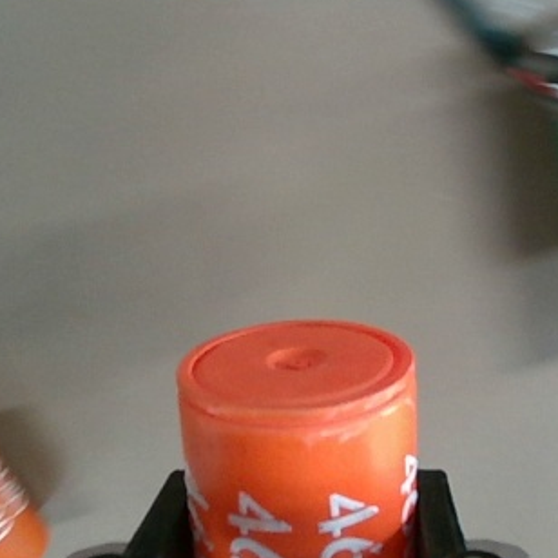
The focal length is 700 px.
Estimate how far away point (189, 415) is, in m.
0.126
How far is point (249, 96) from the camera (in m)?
0.294
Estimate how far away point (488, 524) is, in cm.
45.5
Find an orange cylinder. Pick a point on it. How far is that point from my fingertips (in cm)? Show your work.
Where the fingertips would meet: pixel (309, 507), depth ~ 16.4 cm
Orange cylinder: pixel (298, 410), depth ~ 11.8 cm
Forward = object depth - fingertip depth = 11.8 - 16.4 = -4.6 cm
Right of the fingertips ~ 0.1 cm
Down from the fingertips ~ -3.4 cm
Distance = sqrt(forward**2 + right**2 + down**2) = sqrt((-4.6)**2 + 0.1**2 + (-3.4)**2) = 5.7 cm
